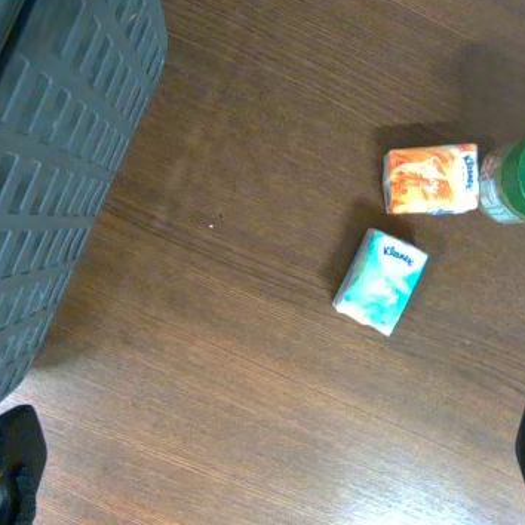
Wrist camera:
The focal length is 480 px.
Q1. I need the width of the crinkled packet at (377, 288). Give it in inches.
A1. around 2.1 inches

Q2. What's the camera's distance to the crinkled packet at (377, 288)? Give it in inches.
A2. around 15.4 inches

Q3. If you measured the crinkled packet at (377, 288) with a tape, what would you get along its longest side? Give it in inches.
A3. around 2.9 inches

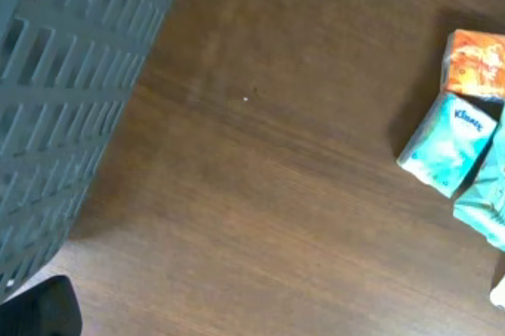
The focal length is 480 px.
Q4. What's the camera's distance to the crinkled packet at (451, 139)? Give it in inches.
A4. around 15.3 inches

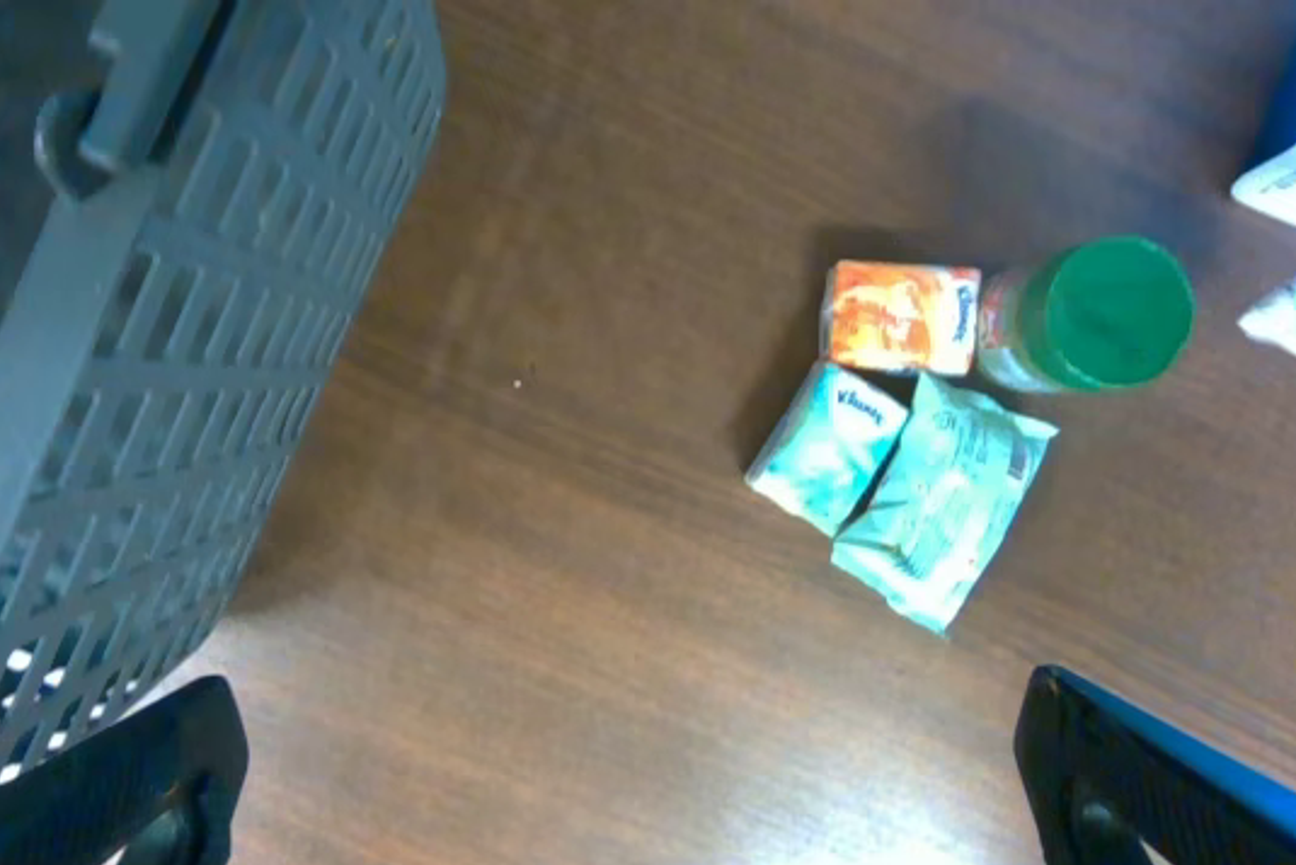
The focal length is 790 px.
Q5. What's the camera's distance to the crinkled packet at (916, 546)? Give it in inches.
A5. around 15.1 inches

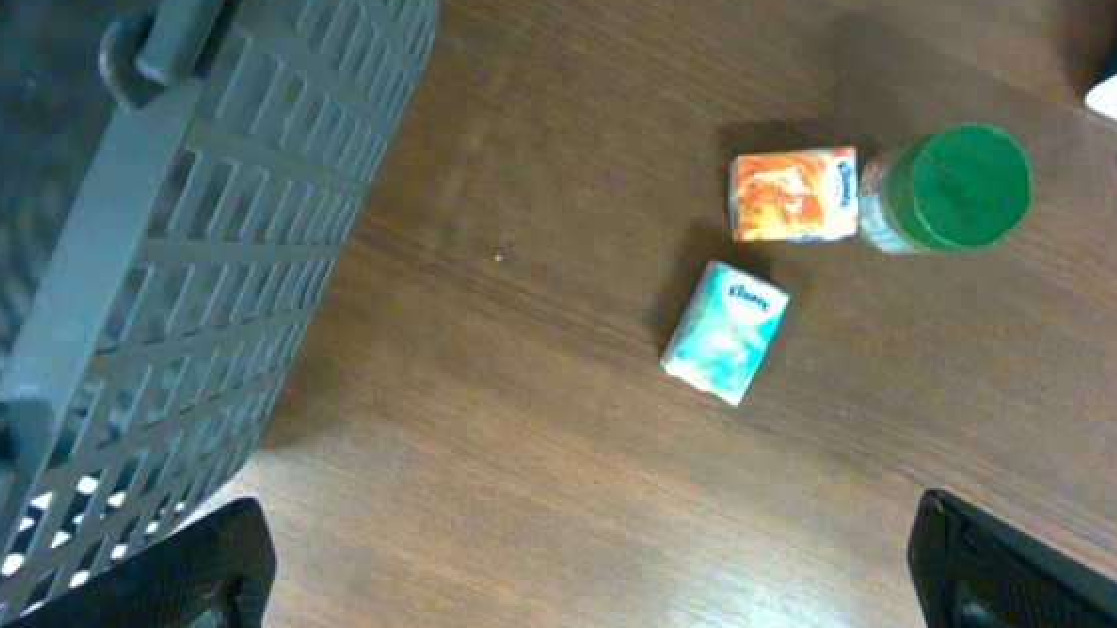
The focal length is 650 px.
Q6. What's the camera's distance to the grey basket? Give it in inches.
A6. around 8.2 inches

